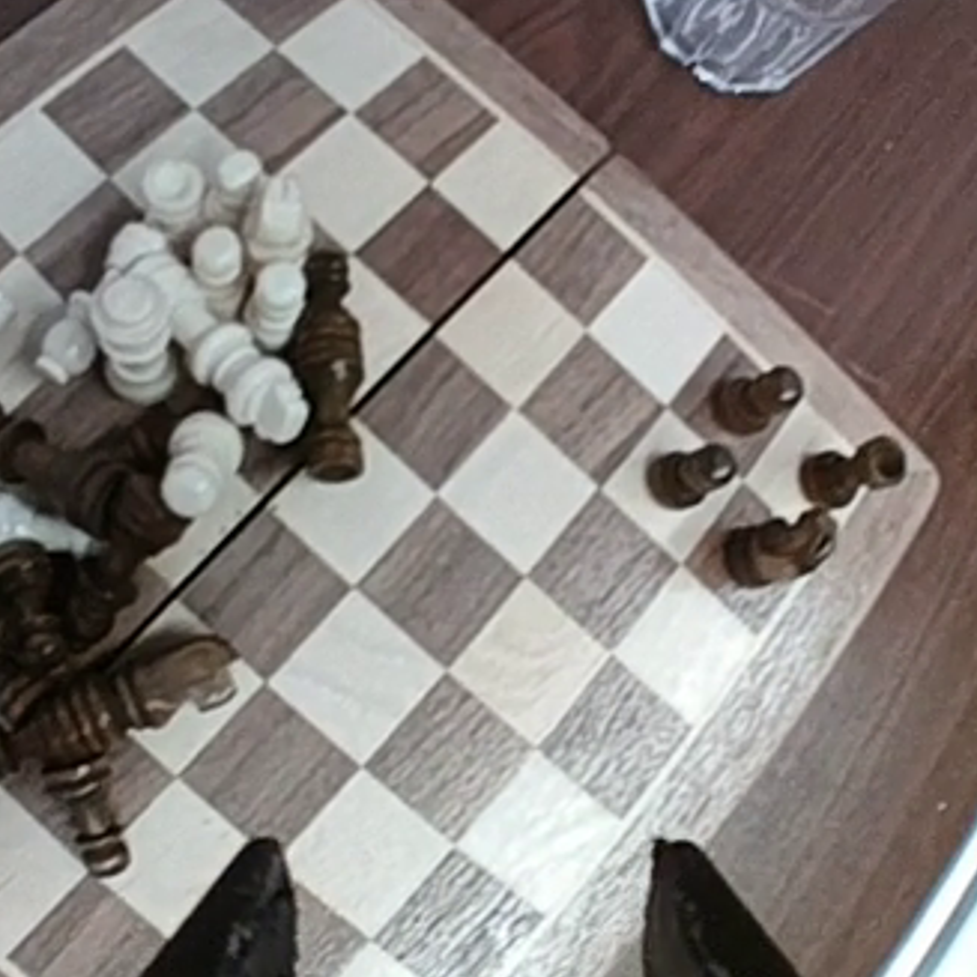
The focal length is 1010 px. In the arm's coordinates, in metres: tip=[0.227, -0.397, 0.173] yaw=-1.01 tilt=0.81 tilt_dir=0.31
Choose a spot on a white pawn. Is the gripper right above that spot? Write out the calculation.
White pawn: pixel (207, 449)
Spot straight below the gripper: (322, 794)
Error right in the image ≈ -0.030 m
Error up in the image ≈ 0.073 m
Image right, in the arm's axes = (cos(yaw), sin(yaw)) = (cos(-1.01), sin(-1.01)) = (0.532, -0.847)
Image up, in the arm's axes = (-sin(yaw), cos(yaw)) = (0.847, 0.532)
Move = error right * image right + error up * image up = -0.030 * (0.532, -0.847) + 0.073 * (0.847, 0.532) = (0.046, 0.064) m
Target = tip + move = (0.227, -0.397) + (0.046, 0.064) = (0.273, -0.333) m
Length of the move = sqrt(0.046^2 + 0.064^2) = 0.079 m
Lined up (within 0.02 m)? 0.079 >= 0.02, so no
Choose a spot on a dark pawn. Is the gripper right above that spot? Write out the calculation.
Dark pawn: pixel (685, 479)
Spot straight below the gripper: (322, 794)
Error right in the image ≈ 0.085 m
Error up in the image ≈ 0.077 m
Image right, in the arm's axes = (cos(yaw), sin(yaw)) = (cos(-1.01), sin(-1.01)) = (0.532, -0.847)
Image up, in the arm's axes = (-sin(yaw), cos(yaw)) = (0.847, 0.532)
Move = error right * image right + error up * image up = 0.085 * (0.532, -0.847) + 0.077 * (0.847, 0.532) = (0.110, -0.031) m
Target = tip + move = (0.227, -0.397) + (0.110, -0.031) = (0.337, -0.428) m
Length of the move = sqrt(0.110^2 + (-0.031)^2) = 0.114 m
Lined up (within 0.02 m)? 0.114 >= 0.02, so no
